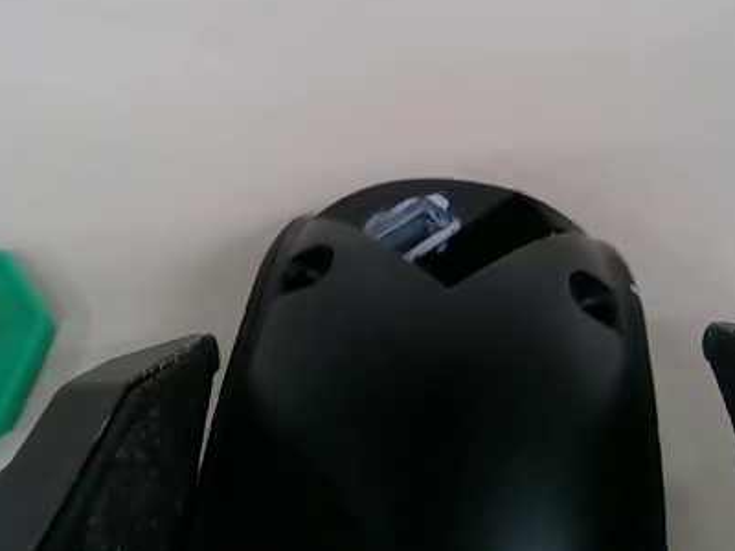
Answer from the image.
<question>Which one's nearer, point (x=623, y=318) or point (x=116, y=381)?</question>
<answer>point (x=116, y=381)</answer>
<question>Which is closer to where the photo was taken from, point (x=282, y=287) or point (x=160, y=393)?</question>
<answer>point (x=160, y=393)</answer>
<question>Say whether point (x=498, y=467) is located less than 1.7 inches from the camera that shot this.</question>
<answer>no</answer>
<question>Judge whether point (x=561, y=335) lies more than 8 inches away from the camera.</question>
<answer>no</answer>
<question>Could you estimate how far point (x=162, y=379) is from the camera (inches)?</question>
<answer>3.3 inches</answer>
